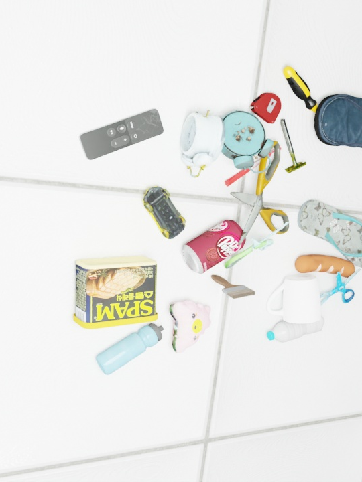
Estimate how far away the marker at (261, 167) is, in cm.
119.3
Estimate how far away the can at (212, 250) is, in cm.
114.8
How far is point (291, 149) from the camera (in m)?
1.21
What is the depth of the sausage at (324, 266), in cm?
133.1
